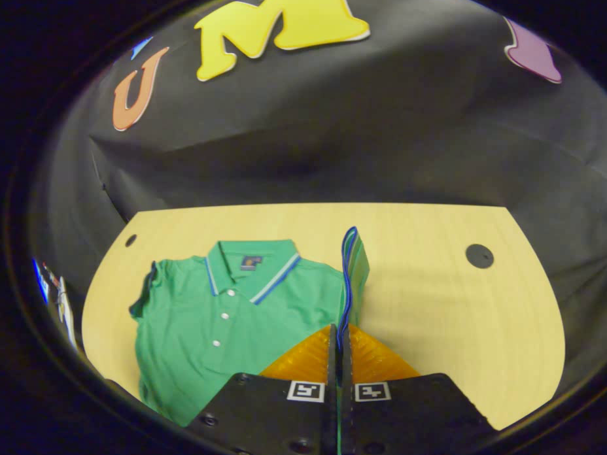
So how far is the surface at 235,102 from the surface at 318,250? 34.1cm
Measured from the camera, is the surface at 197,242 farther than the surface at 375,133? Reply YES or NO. YES
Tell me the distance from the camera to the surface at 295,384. 6.0cm
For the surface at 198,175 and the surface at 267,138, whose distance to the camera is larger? the surface at 198,175
